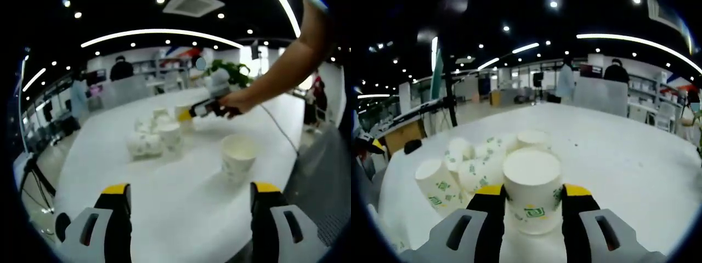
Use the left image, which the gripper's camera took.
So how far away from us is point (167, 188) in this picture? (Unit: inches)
8.6 inches

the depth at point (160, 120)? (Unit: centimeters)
36.3 centimeters

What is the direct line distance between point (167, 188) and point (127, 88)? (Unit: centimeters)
109.8 centimeters

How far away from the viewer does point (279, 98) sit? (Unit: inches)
35.1 inches

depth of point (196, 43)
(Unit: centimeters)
466.6 centimeters

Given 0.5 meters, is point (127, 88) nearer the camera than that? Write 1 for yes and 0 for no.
0

